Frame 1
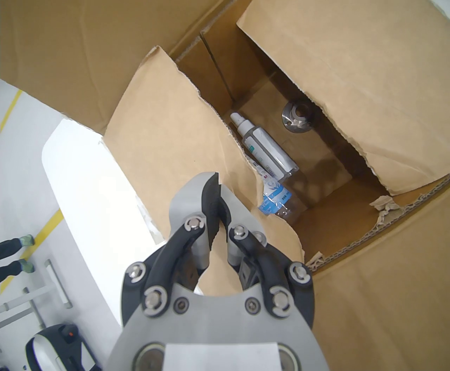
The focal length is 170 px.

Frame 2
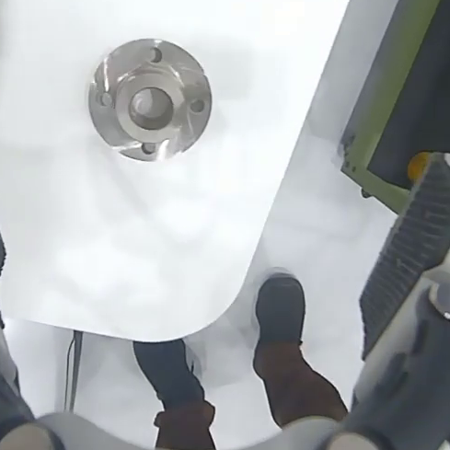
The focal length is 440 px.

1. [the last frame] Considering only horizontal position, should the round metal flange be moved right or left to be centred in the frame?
right
